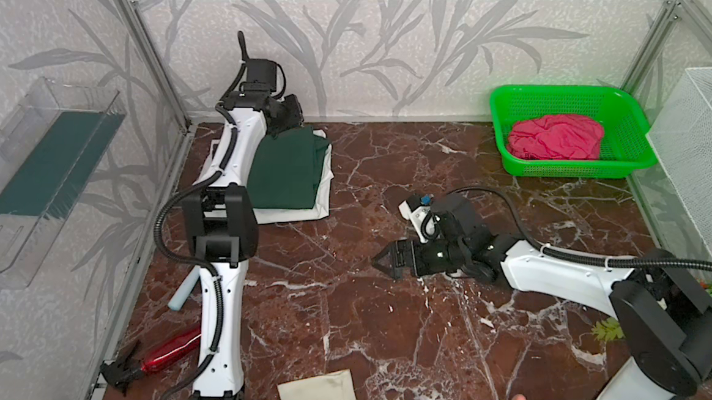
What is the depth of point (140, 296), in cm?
92.5
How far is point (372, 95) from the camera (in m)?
1.228
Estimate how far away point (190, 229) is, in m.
0.669
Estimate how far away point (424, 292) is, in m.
0.926
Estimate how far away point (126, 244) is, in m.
1.017
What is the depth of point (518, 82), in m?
1.204
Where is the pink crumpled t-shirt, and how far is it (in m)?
(566, 137), 1.131 m
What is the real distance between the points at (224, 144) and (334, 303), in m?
0.398
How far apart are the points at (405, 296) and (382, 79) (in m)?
0.564
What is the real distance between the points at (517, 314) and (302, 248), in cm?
46.9
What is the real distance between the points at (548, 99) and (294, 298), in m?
0.822
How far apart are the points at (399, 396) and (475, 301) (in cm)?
23.6
